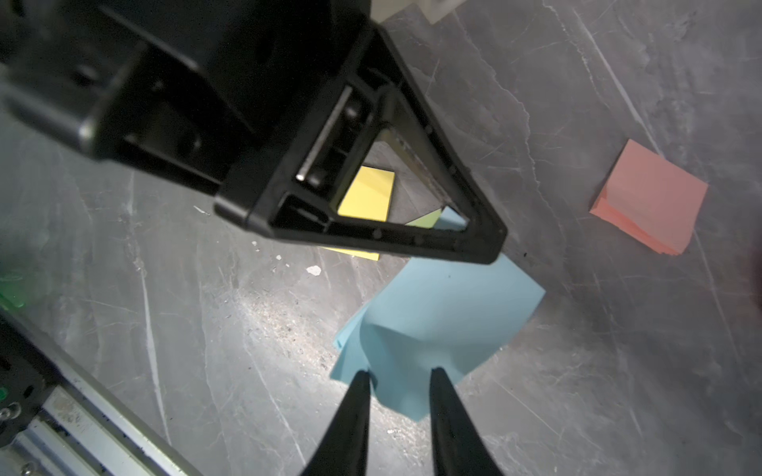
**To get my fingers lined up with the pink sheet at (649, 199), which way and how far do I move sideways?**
Right: 22.1 centimeters

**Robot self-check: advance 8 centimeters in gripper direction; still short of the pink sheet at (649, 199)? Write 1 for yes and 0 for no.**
1

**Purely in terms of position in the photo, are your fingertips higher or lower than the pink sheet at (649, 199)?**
Lower

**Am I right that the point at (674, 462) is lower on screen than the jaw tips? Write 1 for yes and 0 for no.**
1

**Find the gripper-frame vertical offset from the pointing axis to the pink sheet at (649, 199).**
Up: 0.8 centimeters

